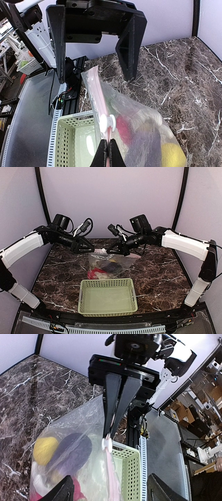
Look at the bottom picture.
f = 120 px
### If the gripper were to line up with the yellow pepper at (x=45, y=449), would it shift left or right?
Left.

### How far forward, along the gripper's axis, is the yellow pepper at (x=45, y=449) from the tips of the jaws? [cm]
I'd say 12.0 cm.

